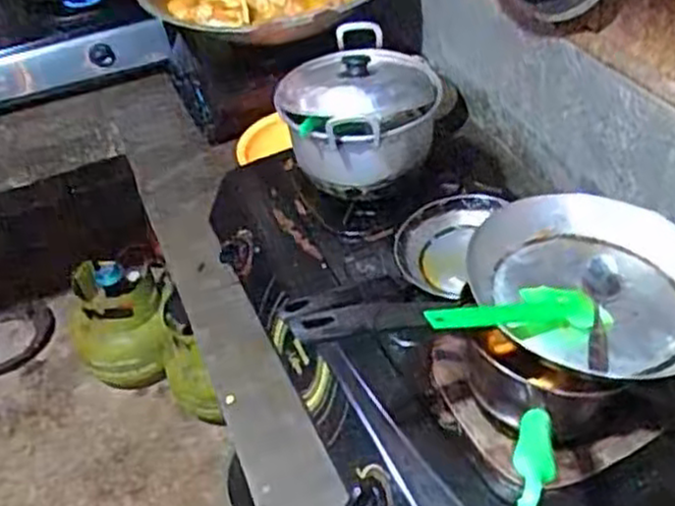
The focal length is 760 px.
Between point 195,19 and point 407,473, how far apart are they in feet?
2.290

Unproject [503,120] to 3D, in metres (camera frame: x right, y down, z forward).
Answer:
(0.266, -0.212, 1.188)

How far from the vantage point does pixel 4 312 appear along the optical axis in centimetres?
184.1

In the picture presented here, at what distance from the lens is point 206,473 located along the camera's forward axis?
1619 mm

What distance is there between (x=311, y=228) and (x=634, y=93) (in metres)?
0.434

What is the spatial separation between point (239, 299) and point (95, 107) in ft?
1.689

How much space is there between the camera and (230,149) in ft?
4.189

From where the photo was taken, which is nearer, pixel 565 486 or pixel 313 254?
pixel 565 486

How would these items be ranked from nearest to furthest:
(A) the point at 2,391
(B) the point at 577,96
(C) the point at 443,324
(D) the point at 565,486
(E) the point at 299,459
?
(C) the point at 443,324
(D) the point at 565,486
(E) the point at 299,459
(B) the point at 577,96
(A) the point at 2,391

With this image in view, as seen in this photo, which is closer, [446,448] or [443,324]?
[443,324]

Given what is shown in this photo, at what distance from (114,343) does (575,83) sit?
1.070 m

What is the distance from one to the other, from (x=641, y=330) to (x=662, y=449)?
119mm

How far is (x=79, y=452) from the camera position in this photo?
1.642 m

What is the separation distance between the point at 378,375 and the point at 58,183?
118.1cm

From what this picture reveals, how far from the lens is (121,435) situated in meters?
1.682

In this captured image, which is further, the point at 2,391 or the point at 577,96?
the point at 2,391

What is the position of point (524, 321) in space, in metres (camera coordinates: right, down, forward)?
(0.171, 0.062, 0.693)

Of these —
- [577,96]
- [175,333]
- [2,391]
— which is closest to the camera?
[577,96]

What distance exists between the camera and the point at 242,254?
103.5 cm

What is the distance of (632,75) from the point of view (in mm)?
852

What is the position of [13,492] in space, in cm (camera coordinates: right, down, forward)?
(-63.9, 47.1, 158.1)

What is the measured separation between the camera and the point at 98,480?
1608 mm

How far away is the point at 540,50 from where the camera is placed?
3.334ft
